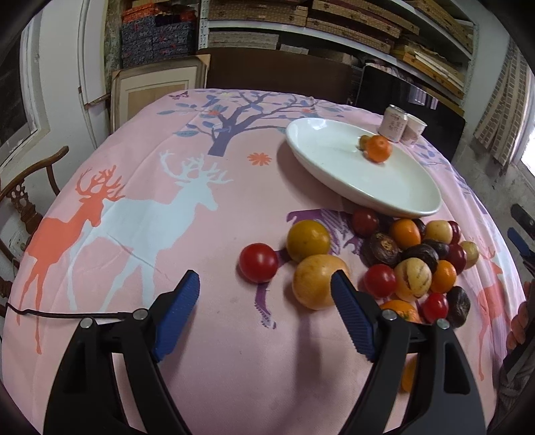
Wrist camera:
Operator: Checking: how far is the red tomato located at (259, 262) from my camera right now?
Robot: 14.5 centimeters
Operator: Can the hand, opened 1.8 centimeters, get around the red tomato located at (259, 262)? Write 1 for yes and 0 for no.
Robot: 0
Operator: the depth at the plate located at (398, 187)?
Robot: 26.4 centimeters
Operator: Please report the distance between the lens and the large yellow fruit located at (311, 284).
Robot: 13.0 centimeters
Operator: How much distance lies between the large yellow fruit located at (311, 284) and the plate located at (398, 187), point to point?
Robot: 23.9 centimeters
